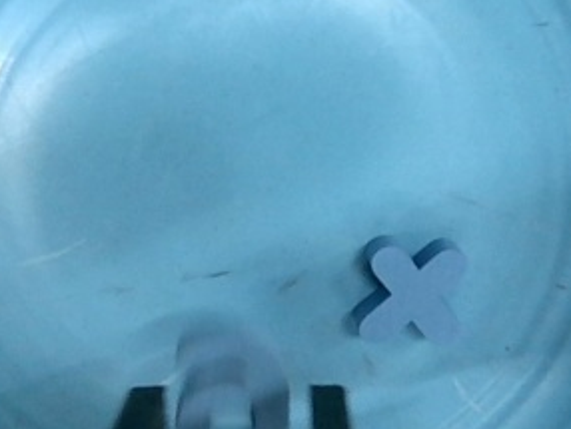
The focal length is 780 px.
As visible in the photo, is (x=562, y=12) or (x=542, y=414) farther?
(x=542, y=414)

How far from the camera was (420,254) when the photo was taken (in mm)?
182

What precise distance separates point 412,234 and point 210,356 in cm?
5.5

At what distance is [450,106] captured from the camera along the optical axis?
0.17 m

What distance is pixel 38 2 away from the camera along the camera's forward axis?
0.16 metres

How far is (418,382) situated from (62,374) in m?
0.09

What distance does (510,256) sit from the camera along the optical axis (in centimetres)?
18.1

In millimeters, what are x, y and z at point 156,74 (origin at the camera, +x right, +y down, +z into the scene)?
(-29, -31, 170)

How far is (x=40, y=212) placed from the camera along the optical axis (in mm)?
178

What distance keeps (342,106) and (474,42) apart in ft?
0.11

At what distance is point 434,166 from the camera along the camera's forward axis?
0.580 ft

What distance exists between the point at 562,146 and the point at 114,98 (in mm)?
101

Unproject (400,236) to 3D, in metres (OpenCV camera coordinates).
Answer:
(0.027, 0.005, 0.182)

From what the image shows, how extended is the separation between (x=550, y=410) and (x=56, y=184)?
0.12 metres

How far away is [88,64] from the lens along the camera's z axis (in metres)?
0.17

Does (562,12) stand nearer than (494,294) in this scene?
Yes

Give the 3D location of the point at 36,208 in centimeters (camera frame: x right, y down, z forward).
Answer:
(-5.7, -0.2, 17.8)

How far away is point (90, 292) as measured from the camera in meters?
0.18

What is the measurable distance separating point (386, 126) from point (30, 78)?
8.0 centimetres

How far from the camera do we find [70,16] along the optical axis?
0.543 feet

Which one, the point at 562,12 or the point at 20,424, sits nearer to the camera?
the point at 562,12
